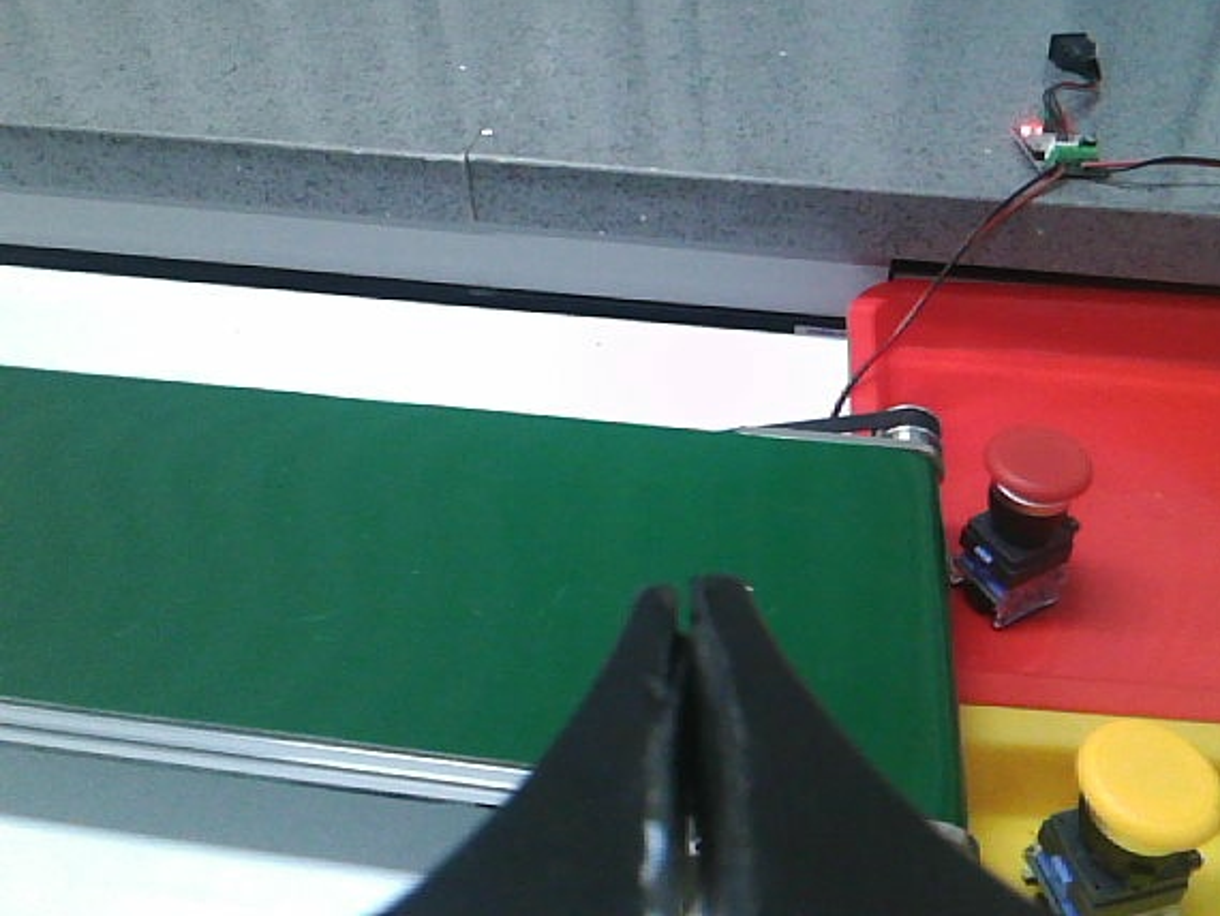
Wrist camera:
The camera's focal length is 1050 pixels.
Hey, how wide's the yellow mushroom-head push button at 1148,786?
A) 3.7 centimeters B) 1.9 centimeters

A) 3.7 centimeters

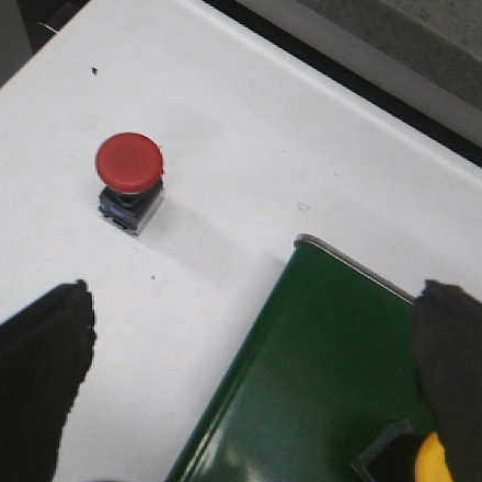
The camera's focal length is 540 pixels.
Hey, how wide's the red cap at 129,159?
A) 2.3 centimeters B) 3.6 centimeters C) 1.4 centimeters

B) 3.6 centimeters

